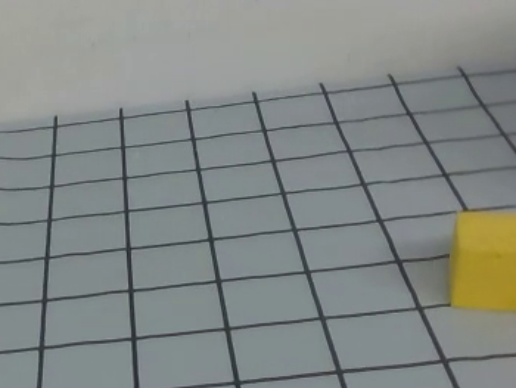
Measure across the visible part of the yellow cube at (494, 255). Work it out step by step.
Physical span ≈ 5.1 cm
Edges: (491, 310), (497, 212)
Span in pixels = √((497 − 491)² + (310 − 212)²) = 98 px
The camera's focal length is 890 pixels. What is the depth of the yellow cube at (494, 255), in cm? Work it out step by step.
Distance from the camera = focal length × physical span ÷ span in pixels = 890 × 5.1 ÷ 98 = 46.3 cm
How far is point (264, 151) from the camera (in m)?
0.63
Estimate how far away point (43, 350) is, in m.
0.49
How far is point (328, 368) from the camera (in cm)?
45.1
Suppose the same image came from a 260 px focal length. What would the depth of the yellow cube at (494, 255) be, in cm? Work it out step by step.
Distance from the camera = focal length × physical span ÷ span in pixels = 260 × 5.1 ÷ 98 = 13.5 cm
